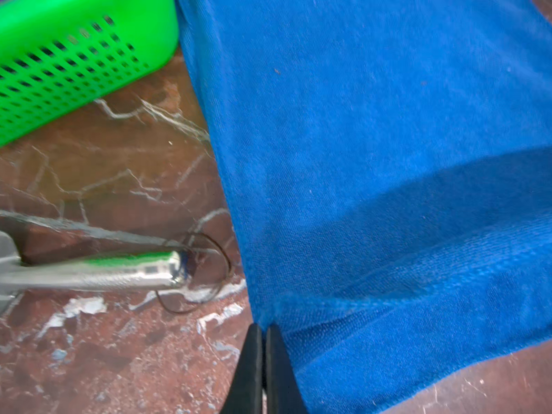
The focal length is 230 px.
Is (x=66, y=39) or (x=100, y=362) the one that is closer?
(x=66, y=39)

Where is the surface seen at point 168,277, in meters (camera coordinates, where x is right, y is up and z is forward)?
(-0.068, -0.042, 0.143)

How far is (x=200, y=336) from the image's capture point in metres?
0.174

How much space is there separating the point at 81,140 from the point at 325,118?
0.198 meters

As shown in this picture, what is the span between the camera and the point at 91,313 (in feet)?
0.569

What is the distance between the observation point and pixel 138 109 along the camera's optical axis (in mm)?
190

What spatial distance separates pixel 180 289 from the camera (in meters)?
0.177

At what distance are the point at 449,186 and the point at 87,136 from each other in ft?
0.907

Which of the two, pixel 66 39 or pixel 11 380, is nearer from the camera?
pixel 66 39

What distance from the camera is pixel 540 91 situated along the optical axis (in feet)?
0.582

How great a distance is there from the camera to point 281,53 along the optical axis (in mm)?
182

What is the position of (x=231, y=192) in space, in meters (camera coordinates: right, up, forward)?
(-0.032, 0.010, 0.166)

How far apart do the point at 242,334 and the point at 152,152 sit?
0.153 meters

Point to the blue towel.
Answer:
(402, 143)

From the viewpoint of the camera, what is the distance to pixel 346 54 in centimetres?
18.1

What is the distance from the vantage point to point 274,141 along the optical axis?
0.172 metres

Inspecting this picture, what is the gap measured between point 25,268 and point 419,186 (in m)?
0.286
